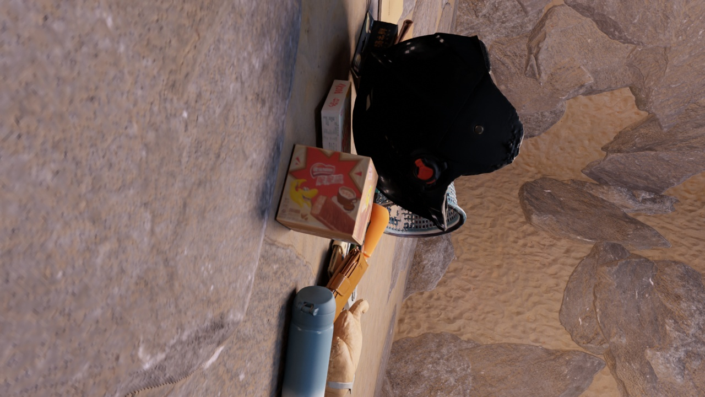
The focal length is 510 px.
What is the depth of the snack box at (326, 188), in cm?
60.4
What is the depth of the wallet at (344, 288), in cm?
86.9
